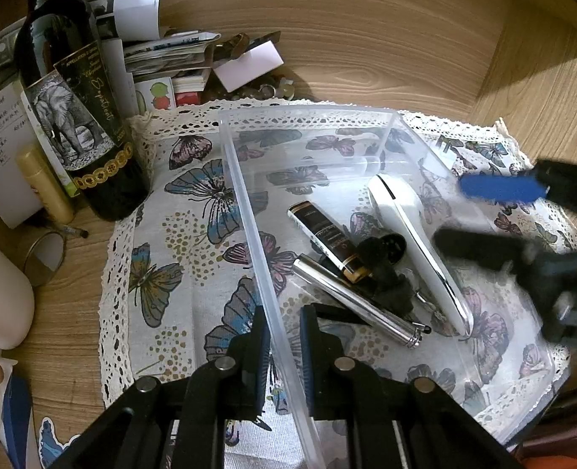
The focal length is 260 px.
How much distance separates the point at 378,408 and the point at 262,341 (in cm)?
4.9

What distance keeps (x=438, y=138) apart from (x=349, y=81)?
6.45 inches

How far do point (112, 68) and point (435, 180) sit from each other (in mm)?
290

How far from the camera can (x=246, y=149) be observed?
0.672 feet

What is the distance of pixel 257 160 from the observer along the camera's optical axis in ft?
0.724

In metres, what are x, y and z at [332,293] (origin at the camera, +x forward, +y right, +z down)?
(0.169, 0.030, 0.039)

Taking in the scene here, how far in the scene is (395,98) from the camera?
1.258 ft

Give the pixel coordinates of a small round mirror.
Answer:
(42, 258)

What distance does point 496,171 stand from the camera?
31.6 centimetres

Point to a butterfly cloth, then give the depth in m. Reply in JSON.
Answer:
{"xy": [186, 238], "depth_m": 0.198}

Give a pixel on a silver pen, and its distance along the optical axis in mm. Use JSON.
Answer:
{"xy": [354, 304], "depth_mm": 163}

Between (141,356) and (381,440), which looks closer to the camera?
(381,440)

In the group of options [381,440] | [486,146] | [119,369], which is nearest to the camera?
[381,440]

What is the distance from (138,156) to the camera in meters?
0.221

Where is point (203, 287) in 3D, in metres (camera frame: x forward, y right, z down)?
(0.175, -0.061, 0.037)

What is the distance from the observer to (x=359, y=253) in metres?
0.175

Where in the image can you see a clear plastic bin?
(252,211)

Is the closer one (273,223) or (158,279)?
(158,279)

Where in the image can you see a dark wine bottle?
(71, 115)

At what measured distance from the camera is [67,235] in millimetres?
200

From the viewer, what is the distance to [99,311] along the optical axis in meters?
0.161

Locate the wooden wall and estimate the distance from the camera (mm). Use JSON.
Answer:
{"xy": [371, 39], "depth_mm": 294}
